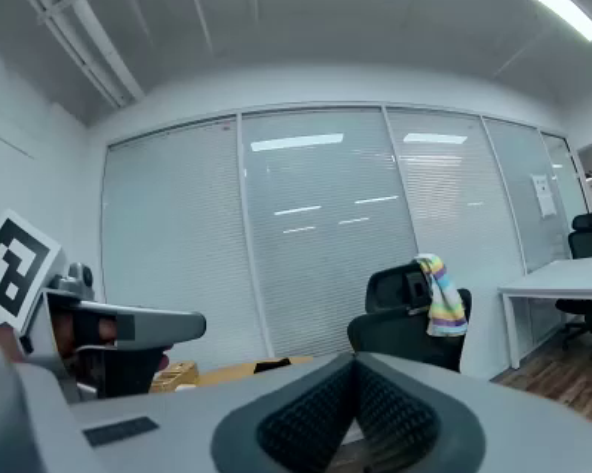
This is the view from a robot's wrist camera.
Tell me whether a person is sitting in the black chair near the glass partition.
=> No, nobody is sitting in that chair.
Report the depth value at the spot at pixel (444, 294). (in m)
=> 0.58
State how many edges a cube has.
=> A cube has 12 edges.
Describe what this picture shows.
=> A wide-angle view of an office shows a gripper's dark textured fingers in the foreground, a second gripper-like device with a black-and-white marker on the left, and a black chair with a striped cloth over it in front of a glass partition with blinds.
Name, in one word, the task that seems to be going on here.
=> Manipulation
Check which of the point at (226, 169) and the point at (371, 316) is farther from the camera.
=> point at (226, 169)
